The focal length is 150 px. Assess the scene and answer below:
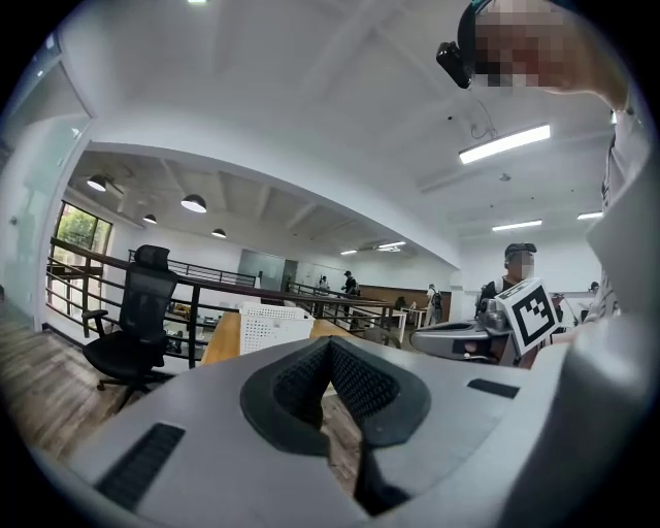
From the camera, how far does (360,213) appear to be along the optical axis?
2.018 metres

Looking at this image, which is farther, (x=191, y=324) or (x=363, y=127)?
(x=363, y=127)

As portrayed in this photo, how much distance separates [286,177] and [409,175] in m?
2.647

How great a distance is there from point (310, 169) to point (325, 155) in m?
0.386

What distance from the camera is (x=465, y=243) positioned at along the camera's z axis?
4138 millimetres

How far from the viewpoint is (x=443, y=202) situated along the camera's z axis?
3.113m

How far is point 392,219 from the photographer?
93.67 inches

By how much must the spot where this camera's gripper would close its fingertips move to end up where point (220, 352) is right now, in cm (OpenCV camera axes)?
(-49.3, 34.8, 45.0)

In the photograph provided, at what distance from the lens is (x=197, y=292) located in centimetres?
113.0

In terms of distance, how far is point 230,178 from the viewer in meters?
3.748

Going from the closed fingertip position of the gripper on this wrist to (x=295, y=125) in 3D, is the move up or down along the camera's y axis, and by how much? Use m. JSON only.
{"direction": "up", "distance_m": 1.887}

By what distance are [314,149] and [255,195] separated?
12.103 feet

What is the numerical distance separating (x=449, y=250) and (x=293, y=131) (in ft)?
14.626

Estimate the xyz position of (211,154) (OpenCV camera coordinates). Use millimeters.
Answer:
(-1143, -1070, 1131)

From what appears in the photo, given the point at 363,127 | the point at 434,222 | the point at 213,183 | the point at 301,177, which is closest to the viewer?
the point at 301,177

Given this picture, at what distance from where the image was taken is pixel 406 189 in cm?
278.6

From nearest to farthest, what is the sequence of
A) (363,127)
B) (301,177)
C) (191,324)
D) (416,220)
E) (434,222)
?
(191,324) → (301,177) → (363,127) → (416,220) → (434,222)

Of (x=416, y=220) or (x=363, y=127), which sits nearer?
(x=363, y=127)

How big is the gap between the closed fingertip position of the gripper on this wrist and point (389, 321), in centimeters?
254.6

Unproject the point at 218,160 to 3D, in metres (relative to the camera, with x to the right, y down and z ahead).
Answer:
(-1.078, -1.004, 1.172)

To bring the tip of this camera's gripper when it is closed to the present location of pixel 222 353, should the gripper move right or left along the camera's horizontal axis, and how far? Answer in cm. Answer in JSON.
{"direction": "left", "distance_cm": 48.1}

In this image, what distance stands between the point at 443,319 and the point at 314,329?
204.81 inches

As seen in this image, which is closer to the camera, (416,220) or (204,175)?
(416,220)

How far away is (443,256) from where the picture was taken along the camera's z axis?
11.017ft

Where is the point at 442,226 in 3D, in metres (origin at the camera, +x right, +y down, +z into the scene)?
(3.101, -0.991, 3.620)

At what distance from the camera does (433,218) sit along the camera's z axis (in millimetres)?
3327

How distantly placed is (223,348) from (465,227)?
5.844 m
